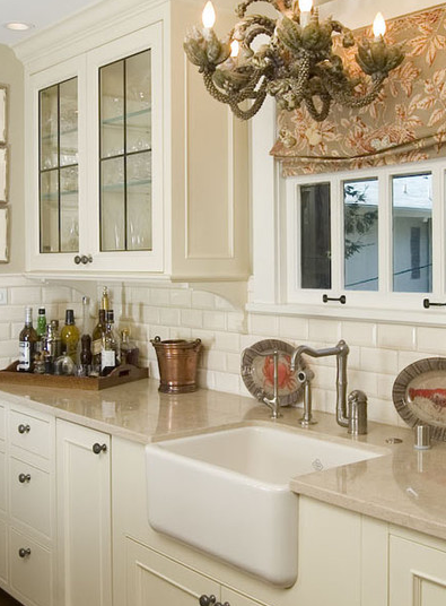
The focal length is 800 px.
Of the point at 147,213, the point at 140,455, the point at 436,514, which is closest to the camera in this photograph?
the point at 436,514

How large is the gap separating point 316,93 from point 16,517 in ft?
6.64

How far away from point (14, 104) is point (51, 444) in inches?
65.2

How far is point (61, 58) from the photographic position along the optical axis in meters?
3.42

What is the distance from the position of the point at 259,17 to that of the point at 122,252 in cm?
109

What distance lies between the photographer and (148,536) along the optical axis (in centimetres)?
243

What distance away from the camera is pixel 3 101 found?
3678 mm

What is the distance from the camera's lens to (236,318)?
10.2ft

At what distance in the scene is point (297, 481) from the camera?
6.31 feet

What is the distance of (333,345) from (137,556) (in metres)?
0.93

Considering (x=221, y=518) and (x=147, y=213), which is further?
(x=147, y=213)

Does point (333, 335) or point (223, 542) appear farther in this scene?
point (333, 335)

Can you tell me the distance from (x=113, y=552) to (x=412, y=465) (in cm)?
108

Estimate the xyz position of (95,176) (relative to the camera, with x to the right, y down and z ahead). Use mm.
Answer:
(-510, -504, 3210)

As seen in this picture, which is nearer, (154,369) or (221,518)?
(221,518)

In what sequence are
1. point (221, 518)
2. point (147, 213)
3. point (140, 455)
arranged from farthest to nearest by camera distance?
point (147, 213), point (140, 455), point (221, 518)

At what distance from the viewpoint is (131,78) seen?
9.85 feet

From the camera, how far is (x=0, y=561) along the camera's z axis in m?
3.37

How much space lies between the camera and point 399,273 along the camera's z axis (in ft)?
8.25

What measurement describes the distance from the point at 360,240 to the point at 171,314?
109 cm

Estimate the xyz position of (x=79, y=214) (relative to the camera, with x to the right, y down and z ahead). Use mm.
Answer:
(-593, -368, 3326)

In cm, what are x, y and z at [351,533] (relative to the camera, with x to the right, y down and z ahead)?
(29, 51, 179)

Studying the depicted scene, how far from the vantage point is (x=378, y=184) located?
256 cm
